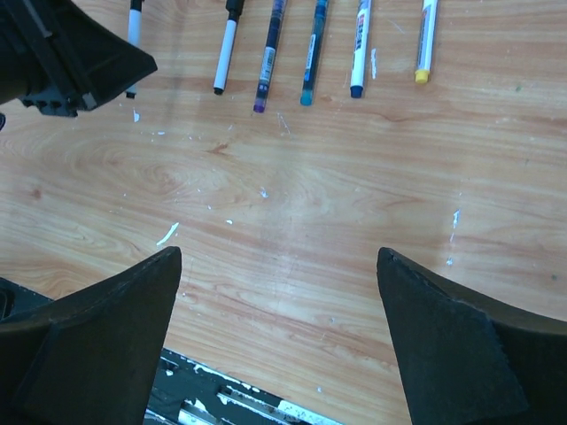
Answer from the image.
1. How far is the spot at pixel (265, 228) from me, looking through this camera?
Approx. 31.0 centimeters.
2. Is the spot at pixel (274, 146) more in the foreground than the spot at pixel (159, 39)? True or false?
True.
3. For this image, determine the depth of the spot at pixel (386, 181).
Approx. 27.6 centimeters.
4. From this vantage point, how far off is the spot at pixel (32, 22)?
Approx. 20.2 centimeters.
